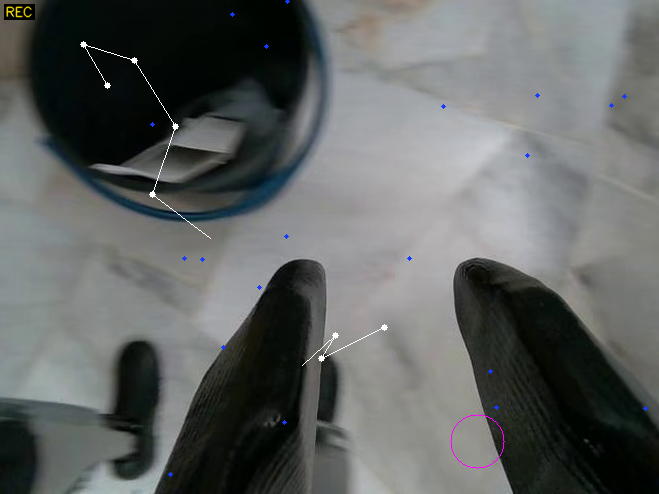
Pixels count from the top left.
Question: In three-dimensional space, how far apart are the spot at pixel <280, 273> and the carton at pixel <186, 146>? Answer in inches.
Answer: 14.1 in.

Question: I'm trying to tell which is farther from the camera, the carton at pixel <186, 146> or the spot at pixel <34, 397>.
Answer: The spot at pixel <34, 397>.

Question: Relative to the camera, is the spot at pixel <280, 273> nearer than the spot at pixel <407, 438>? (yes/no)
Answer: Yes.

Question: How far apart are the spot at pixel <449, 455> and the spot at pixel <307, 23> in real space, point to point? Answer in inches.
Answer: 23.7 in.

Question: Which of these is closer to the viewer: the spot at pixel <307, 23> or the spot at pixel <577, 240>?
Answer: The spot at pixel <307, 23>.

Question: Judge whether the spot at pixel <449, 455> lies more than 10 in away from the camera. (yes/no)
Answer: Yes.

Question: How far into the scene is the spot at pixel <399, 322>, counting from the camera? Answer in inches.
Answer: 24.8 in.

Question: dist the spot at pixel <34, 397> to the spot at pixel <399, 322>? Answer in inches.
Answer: 22.0 in.

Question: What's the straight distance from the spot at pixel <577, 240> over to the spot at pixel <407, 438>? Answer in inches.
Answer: 15.7 in.

